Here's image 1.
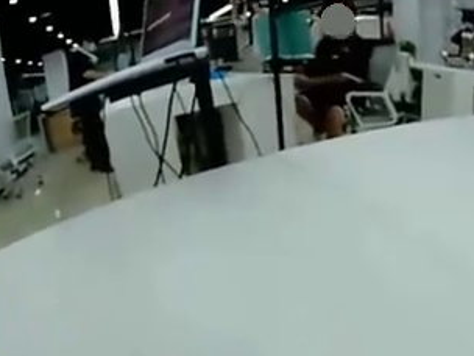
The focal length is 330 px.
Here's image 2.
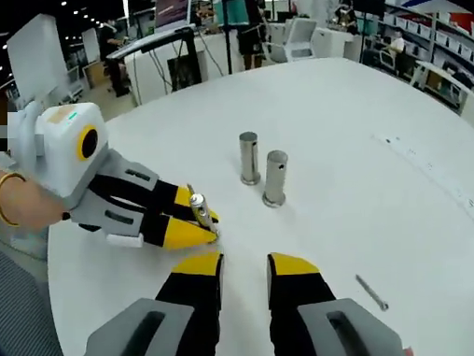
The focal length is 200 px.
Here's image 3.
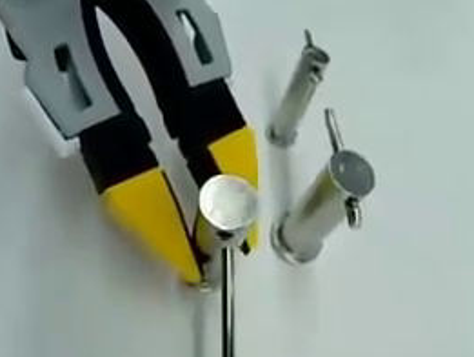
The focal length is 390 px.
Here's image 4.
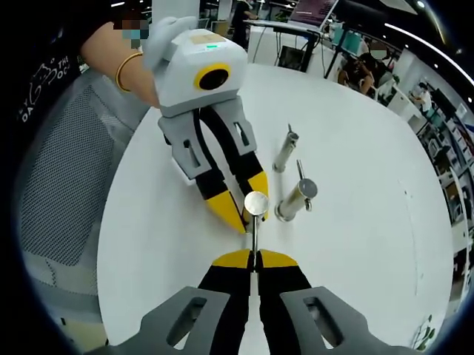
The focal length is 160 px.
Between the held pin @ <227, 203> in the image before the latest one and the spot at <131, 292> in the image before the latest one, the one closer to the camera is the held pin @ <227, 203> in the image before the latest one.
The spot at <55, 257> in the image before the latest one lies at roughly 0.159 metres from the camera.
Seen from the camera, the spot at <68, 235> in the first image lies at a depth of 0.372 metres.
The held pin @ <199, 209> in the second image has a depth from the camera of 0.150 metres.
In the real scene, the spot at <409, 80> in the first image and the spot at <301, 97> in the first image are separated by 1.686 metres, point to point.
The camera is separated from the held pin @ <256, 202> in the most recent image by 0.116 metres.
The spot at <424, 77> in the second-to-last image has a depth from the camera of 0.285 metres.
